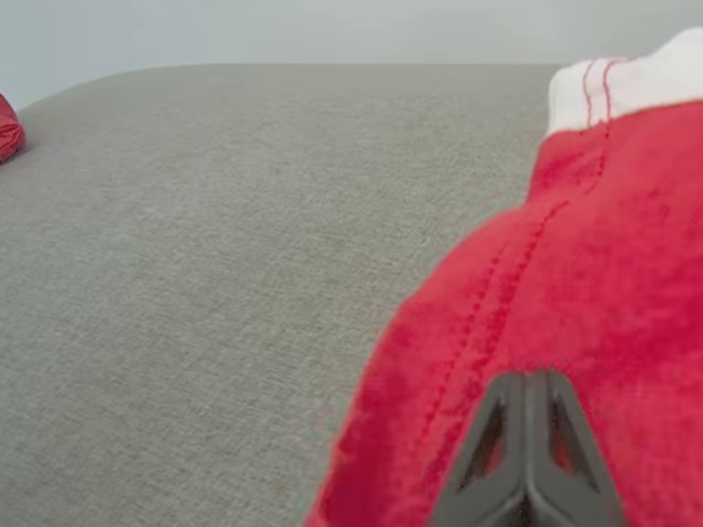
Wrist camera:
**the depth at the spot at pixel 11,520? Reply in plain English.**
About 191 mm.

**What is the distance between the camera and the spot at pixel 419,151? Reply in plain English.**
Roughly 274 mm from the viewpoint.

**The spot at pixel 358,174 and the spot at pixel 462,27: which of them is farther from the lens? Reply in plain English.**
The spot at pixel 462,27 is the farther one.

**Report the depth value at the spot at pixel 440,209. Reply in plain English.**
Looks like 231 mm.

**In this image, which is closer: the spot at pixel 83,77 or the spot at pixel 77,117? Reply in plain English.**
That would be the spot at pixel 77,117.

